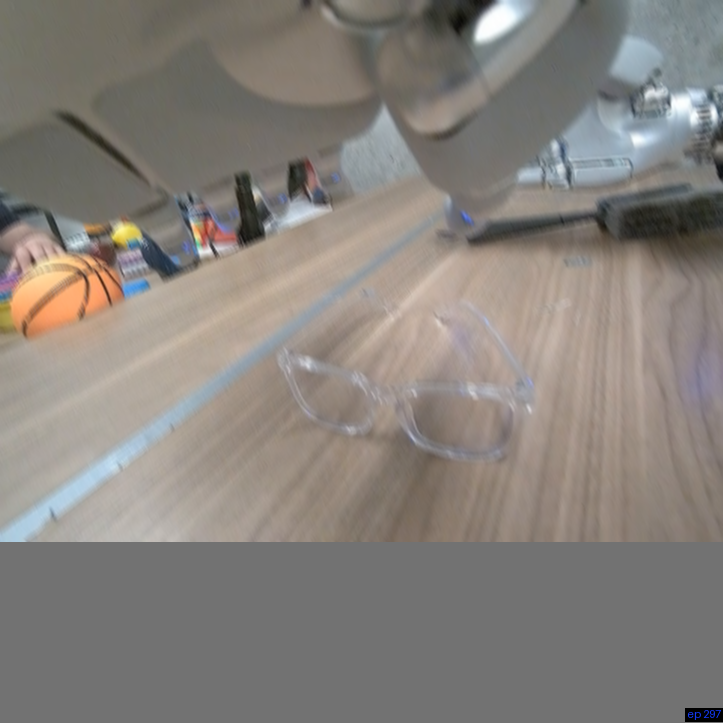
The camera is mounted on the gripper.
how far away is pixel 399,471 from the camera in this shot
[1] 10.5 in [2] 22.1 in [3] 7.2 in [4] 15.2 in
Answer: [3] 7.2 in
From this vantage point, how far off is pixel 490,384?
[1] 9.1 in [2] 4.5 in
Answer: [1] 9.1 in
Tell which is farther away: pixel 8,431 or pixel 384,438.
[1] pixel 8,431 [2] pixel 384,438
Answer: [1] pixel 8,431
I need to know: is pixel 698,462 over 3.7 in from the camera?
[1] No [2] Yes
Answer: [2] Yes
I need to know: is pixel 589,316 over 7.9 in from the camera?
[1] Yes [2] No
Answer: [1] Yes
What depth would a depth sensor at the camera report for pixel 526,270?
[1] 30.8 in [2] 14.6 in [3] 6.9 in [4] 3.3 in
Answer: [2] 14.6 in
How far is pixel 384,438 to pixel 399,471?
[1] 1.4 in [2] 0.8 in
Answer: [2] 0.8 in
